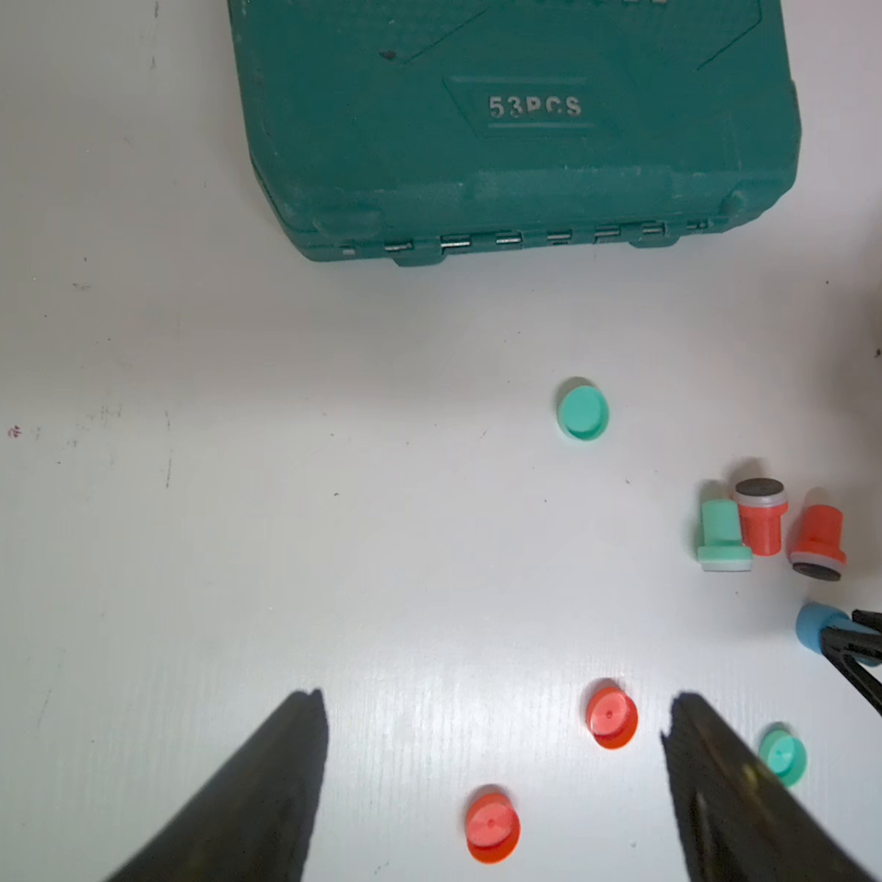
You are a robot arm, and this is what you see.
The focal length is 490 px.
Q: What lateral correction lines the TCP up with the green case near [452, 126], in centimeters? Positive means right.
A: -2
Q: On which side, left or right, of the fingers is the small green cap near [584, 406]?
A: right
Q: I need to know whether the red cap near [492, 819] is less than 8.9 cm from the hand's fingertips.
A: no
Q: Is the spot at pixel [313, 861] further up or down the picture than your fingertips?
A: down
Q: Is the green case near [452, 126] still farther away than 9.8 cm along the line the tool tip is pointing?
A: yes
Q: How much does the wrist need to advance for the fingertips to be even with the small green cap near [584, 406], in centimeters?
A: 17
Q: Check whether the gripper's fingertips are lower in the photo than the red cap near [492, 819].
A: no
